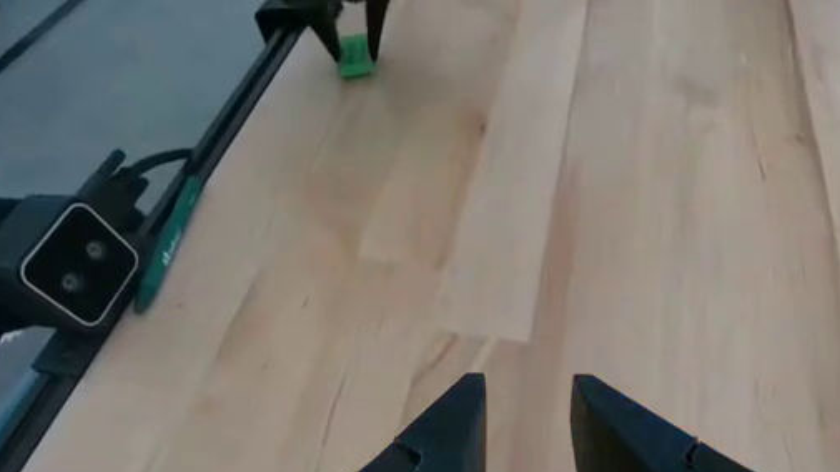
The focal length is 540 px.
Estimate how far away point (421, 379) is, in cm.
23.0
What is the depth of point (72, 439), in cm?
22.2
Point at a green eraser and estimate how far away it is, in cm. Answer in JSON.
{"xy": [356, 63], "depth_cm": 34.6}
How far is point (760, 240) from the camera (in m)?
0.262
